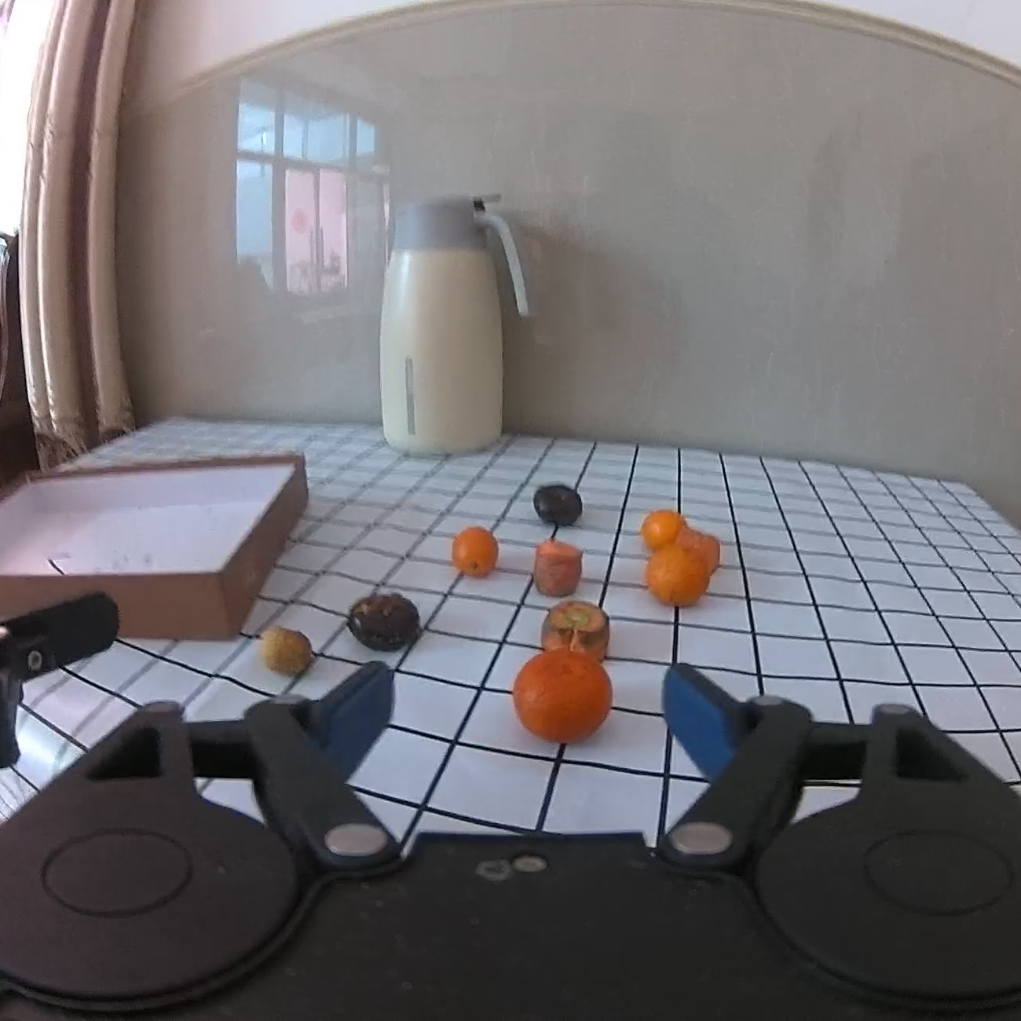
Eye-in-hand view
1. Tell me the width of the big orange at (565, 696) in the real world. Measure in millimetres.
Approximately 43 millimetres.
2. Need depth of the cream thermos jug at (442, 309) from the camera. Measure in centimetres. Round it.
It's 55 centimetres away.
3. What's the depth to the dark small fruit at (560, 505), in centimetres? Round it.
Maybe 45 centimetres.
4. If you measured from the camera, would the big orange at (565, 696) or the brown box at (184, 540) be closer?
It looks like the big orange is nearer.
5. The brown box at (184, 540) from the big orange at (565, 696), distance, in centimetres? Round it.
Best guess: 35 centimetres.
